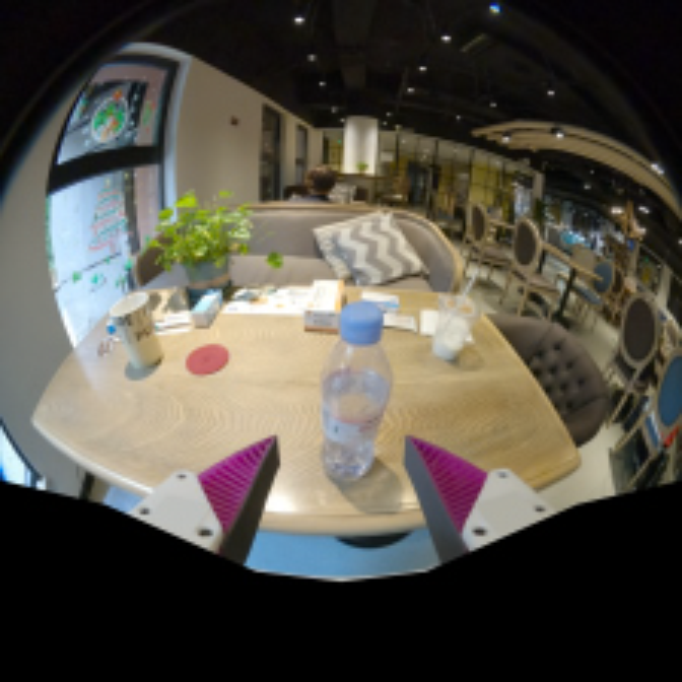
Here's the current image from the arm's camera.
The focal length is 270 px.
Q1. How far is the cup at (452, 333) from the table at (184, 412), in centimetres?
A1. 49.0 centimetres.

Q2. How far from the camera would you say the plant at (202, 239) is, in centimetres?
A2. 54.1 centimetres.

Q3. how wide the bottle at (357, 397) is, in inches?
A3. 2.2 inches.

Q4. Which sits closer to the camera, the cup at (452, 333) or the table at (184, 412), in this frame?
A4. The table.

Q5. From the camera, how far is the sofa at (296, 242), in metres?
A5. 1.552 metres.

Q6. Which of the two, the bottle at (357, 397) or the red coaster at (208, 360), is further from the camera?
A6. The red coaster.

